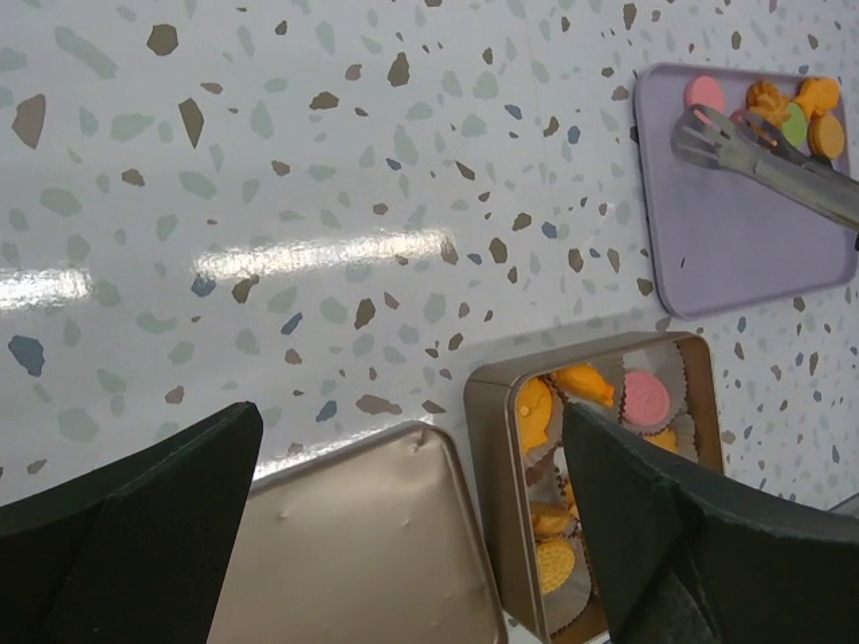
**Roughly where is the pink cookie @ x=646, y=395 relative to the camera, in cm? Use x right, y down, z forward for the axes and give x, y, z.**
(16.4, 5.4, 41.0)

**Estimate the position of the lid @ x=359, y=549 with respect to the gripper's fingertips: three numbers x, y, z in cm, camera axes x right, y down, z forward.**
(-4.2, 11.6, 18.0)

